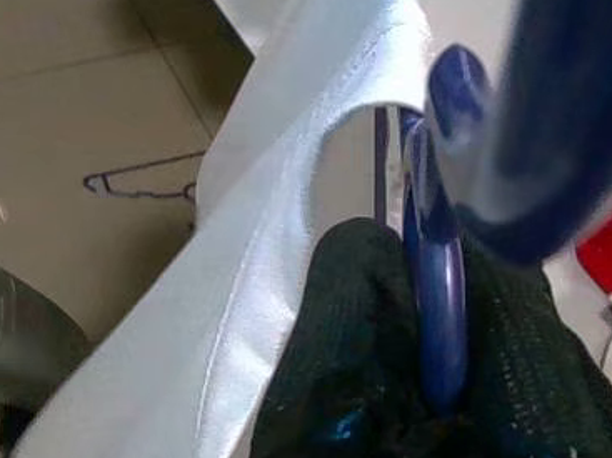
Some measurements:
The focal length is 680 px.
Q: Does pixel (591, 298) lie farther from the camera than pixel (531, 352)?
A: yes
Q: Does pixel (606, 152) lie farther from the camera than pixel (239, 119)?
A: no
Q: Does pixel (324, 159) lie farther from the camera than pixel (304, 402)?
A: yes
